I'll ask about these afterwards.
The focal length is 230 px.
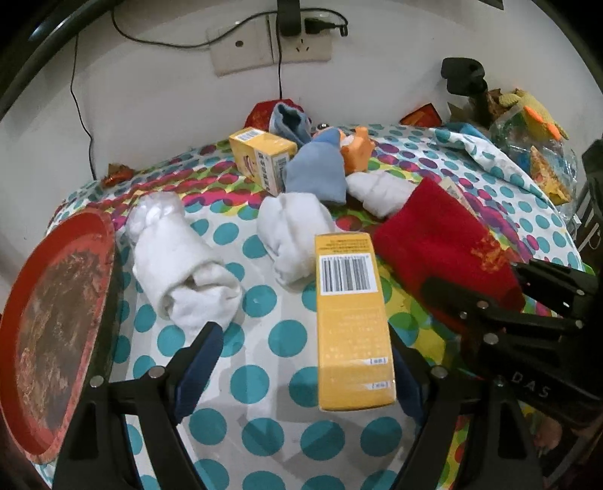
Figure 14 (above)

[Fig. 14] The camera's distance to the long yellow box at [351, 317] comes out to 91 mm.
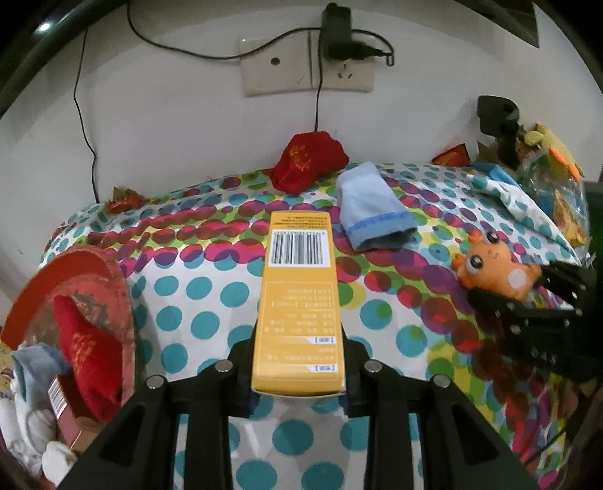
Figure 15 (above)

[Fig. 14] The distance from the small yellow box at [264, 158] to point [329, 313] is 157 mm.
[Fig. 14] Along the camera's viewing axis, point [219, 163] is 284 mm out.
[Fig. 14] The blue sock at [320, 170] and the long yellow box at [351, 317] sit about 131 mm from each other.
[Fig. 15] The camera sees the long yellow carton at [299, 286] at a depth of 88 mm.
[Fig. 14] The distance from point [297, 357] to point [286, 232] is 76 mm.
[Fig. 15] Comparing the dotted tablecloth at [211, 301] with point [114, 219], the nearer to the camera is the dotted tablecloth at [211, 301].
